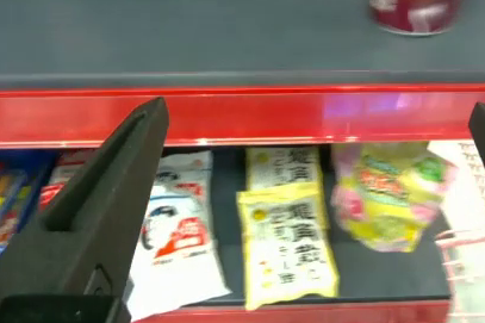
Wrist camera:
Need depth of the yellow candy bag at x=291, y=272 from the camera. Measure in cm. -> 53.9 centimeters.
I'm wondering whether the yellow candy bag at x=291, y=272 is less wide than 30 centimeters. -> Yes.
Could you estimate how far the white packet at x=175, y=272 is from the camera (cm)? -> 52.5 centimeters.
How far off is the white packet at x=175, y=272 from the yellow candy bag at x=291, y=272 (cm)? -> 15.5 centimeters.
